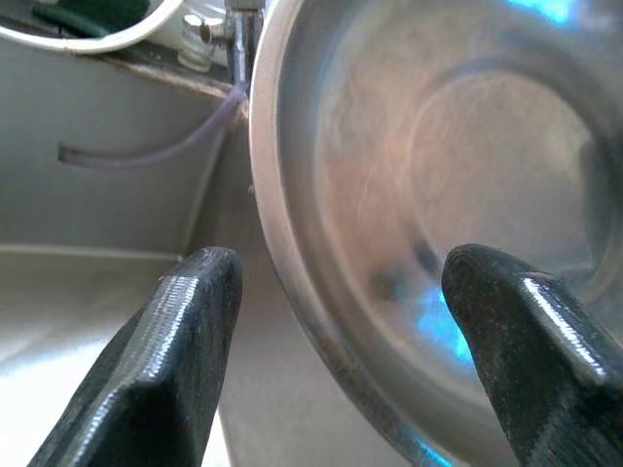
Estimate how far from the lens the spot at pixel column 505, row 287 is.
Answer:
~7.4 centimetres
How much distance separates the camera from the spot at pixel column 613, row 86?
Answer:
~15.1 centimetres
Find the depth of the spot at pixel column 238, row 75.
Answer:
~24.3 centimetres
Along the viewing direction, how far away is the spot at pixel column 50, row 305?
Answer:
~36.4 centimetres
